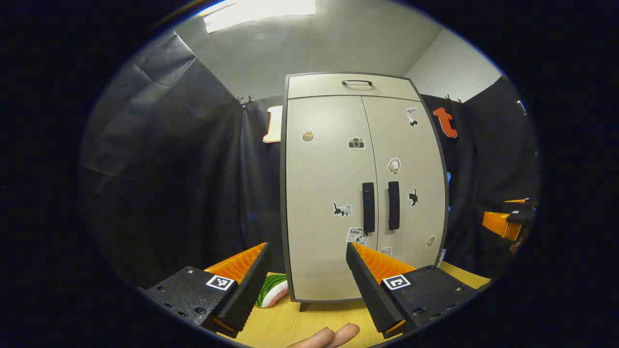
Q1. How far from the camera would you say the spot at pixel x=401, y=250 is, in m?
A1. 0.332 m.

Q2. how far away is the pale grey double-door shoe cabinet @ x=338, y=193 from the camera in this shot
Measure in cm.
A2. 37.5 cm.

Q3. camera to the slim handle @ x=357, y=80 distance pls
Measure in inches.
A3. 16.3 in.

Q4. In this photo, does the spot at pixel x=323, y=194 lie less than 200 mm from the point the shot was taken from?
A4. No.

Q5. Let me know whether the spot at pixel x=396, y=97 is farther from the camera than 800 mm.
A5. No.

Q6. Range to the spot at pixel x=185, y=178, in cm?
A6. 44.4 cm.

